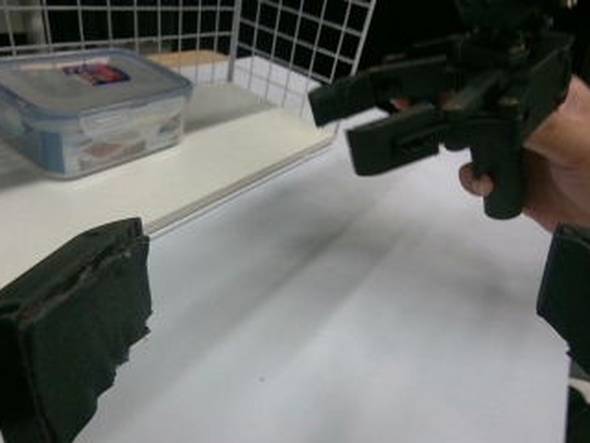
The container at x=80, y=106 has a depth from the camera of 25 centimetres.
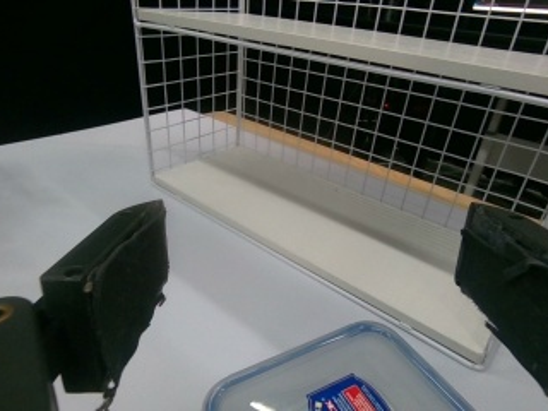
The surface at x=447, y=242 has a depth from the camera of 38 centimetres.
